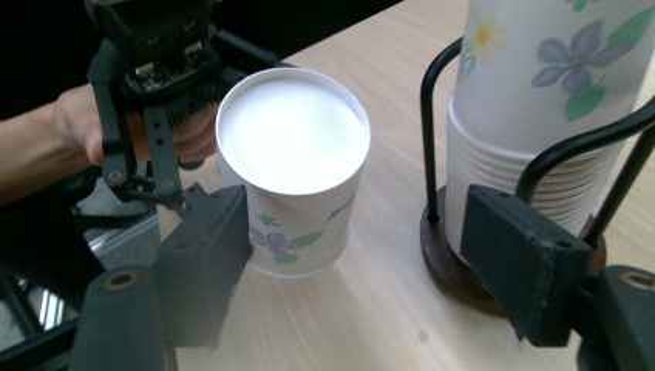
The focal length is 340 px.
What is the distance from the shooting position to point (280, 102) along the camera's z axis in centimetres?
12.3

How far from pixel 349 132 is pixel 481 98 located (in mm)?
55

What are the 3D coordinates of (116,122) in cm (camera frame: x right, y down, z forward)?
(-9.7, -2.9, 15.4)

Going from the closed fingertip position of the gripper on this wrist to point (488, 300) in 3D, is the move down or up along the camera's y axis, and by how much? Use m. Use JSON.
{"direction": "down", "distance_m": 0.060}

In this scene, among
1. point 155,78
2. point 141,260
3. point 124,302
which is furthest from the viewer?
point 141,260

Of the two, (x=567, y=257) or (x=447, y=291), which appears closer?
(x=567, y=257)

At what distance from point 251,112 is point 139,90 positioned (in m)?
0.080

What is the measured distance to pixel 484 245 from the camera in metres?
0.087

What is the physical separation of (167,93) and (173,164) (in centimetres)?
4.2

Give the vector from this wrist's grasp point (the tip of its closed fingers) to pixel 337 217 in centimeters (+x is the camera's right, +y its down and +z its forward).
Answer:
(-0.5, 0.6, 1.7)

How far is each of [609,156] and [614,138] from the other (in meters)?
0.034

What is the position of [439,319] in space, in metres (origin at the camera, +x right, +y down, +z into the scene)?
(0.069, 0.082, 0.205)

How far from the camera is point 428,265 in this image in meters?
0.224

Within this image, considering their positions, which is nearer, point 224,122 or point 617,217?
point 224,122

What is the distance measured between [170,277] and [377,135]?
282mm

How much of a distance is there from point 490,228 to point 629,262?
185 millimetres

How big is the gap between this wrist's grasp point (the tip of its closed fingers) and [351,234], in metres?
0.153

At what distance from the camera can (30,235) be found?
369mm

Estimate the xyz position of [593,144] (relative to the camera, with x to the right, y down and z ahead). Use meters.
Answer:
(0.086, -0.013, 0.108)

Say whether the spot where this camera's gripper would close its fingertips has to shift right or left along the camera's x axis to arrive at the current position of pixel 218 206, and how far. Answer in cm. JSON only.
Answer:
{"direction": "left", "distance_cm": 3.5}

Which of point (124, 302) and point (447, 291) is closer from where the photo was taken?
point (124, 302)

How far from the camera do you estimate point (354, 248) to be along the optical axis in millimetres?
253

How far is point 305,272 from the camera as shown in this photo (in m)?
0.160

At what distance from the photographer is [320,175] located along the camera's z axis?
0.369ft

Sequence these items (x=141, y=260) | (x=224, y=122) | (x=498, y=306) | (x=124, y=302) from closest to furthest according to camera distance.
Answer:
1. (x=124, y=302)
2. (x=224, y=122)
3. (x=498, y=306)
4. (x=141, y=260)

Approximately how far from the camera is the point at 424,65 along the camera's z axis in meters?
0.385

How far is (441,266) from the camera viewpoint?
214mm
